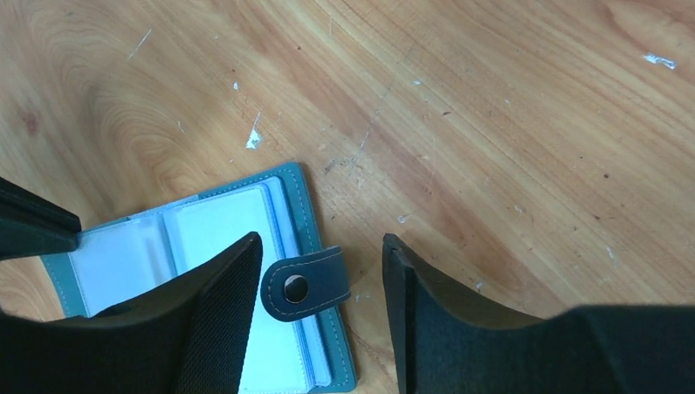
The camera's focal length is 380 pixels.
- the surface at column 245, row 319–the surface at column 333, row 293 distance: 37 mm
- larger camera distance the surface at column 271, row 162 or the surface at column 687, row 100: the surface at column 271, row 162
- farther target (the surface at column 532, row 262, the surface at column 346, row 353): the surface at column 346, row 353
